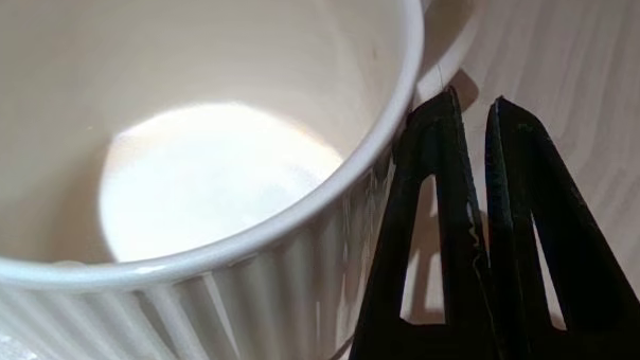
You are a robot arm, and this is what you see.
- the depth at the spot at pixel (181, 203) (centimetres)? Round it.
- Around 18 centimetres.
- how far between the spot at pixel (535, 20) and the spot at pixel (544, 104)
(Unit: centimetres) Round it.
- Approximately 4 centimetres.
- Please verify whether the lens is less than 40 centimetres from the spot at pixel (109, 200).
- yep
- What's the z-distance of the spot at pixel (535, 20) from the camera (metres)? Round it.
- The spot at pixel (535, 20) sits about 0.22 metres away.
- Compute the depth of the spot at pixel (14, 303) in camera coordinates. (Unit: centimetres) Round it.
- The depth is 10 centimetres.
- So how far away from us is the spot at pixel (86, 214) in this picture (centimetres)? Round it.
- Looks like 18 centimetres.
